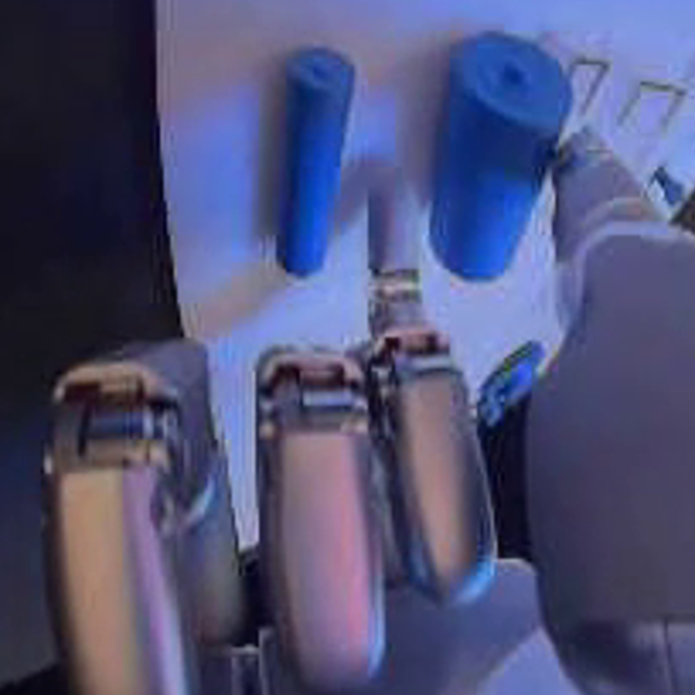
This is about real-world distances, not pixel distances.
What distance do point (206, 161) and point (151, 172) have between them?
13 mm

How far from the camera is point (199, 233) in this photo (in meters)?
0.122

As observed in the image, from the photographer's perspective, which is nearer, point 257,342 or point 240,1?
point 240,1

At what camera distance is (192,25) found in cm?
8.2

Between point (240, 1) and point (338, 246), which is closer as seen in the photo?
point (240, 1)

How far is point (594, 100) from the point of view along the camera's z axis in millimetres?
129

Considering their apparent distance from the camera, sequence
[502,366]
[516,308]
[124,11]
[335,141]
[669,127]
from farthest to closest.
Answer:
[502,366] → [516,308] → [669,127] → [335,141] → [124,11]

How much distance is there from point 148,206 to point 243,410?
0.101 metres

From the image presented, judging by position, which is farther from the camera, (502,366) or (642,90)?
(502,366)

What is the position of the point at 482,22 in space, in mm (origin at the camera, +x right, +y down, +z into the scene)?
(33, -72, 109)

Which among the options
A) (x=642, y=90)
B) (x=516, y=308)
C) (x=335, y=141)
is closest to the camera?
(x=335, y=141)

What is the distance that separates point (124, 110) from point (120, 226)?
2.7 centimetres

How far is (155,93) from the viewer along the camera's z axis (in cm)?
9.1

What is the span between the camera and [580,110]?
13.1cm

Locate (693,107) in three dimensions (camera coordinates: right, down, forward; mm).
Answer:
(183, -107, 185)

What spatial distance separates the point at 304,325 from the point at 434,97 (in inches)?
3.29

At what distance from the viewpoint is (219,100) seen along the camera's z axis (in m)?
0.097

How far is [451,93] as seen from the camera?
112 mm

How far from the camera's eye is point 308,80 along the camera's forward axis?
8.9cm

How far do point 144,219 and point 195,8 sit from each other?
47mm

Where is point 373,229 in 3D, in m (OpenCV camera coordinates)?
(0.008, -0.030, 0.147)

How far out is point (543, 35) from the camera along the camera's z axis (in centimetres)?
12.0

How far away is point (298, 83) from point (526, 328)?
0.265 meters
